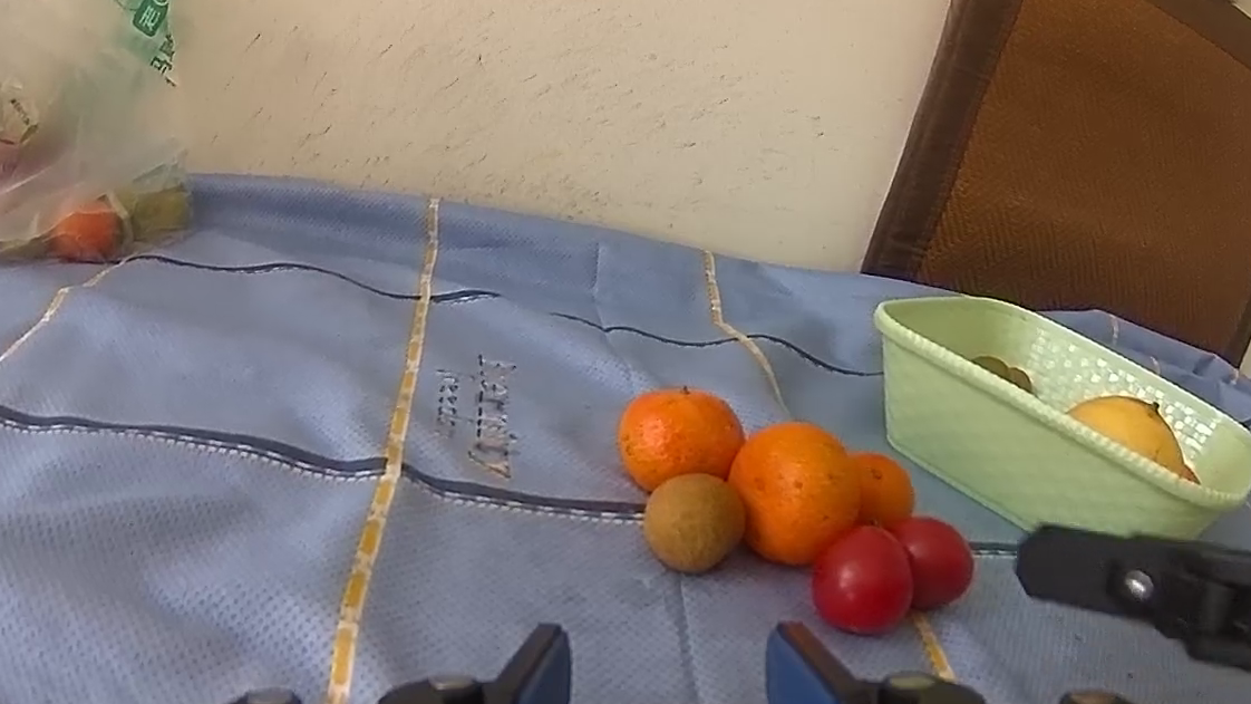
<question>how wide would u say the red tomato at (861, 581) is
Tell me briefly.</question>
<answer>I'd estimate 0.029 m.</answer>
<question>Would the yellow fruit at (694, 521) go between two walls 0.01 m apart? Yes or no?</question>
<answer>no</answer>
<question>Of the light green basket and the yellow fruit at (694, 521), which is a longer way from the camera? Tell me briefly.</question>
<answer>That's the light green basket.</answer>
<question>From the light green basket at (1004, 445), how far is the red tomato at (861, 581)? Tell me briefly.</question>
<answer>About 0.119 m apart.</answer>
